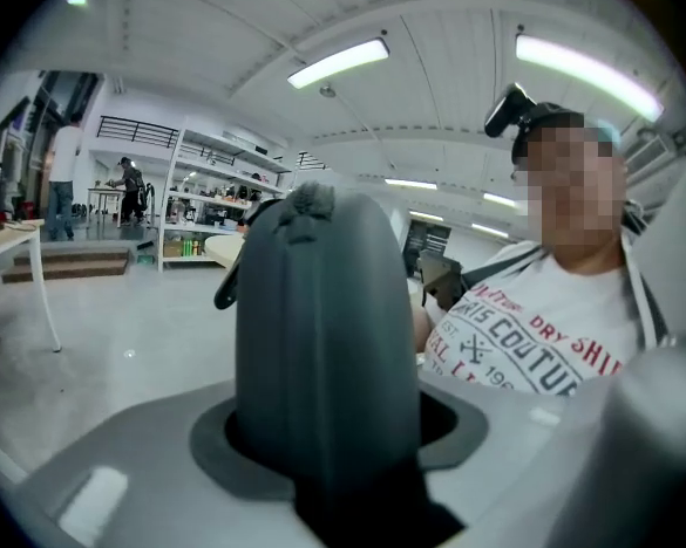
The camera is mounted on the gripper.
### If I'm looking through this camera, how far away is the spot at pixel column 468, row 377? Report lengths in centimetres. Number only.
19

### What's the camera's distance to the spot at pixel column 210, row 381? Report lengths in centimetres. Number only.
72

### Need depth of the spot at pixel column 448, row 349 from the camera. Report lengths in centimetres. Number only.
24

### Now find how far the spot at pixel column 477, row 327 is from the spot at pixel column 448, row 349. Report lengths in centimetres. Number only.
6

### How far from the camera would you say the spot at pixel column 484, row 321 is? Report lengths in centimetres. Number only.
22

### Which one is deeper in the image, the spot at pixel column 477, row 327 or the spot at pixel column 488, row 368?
spot at pixel column 477, row 327

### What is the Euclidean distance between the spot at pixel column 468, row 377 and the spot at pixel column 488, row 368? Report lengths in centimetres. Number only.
3

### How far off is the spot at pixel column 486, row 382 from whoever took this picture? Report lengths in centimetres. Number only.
17

